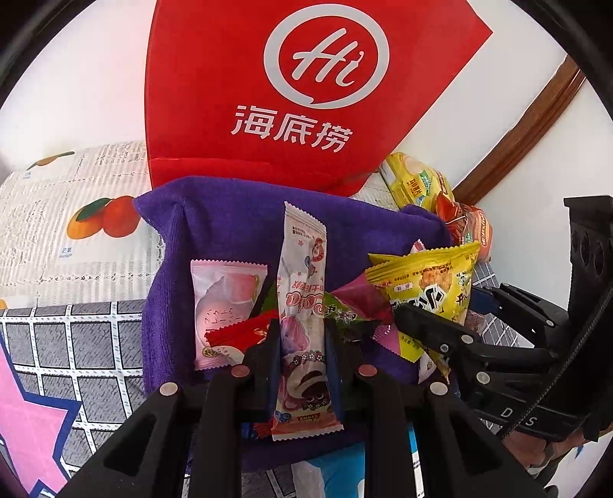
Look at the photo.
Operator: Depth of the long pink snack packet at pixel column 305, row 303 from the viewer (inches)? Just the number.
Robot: 4.4
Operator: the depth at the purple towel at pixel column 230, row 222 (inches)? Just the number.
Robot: 7.4
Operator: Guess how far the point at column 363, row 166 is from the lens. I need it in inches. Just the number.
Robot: 8.5
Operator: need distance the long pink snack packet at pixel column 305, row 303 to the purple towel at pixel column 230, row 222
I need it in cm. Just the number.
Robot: 11.3
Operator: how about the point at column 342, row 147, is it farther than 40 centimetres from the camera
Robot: no
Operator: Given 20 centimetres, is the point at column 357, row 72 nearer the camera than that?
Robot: yes
